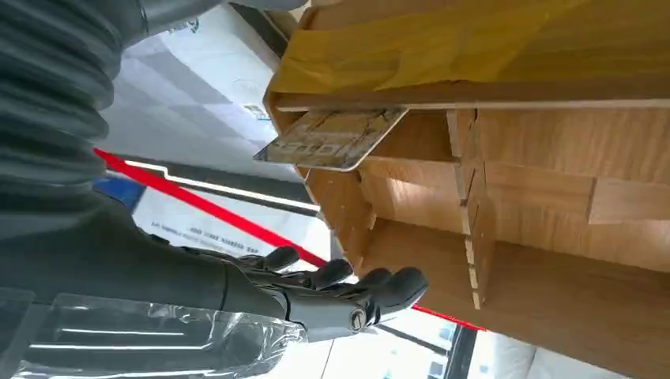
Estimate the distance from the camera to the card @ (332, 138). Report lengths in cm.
14.0 cm or so.
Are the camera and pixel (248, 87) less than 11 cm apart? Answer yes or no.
no
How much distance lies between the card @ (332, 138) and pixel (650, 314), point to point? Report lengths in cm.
I'd say 19.7 cm.
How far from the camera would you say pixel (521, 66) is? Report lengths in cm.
Roughly 12.0 cm.
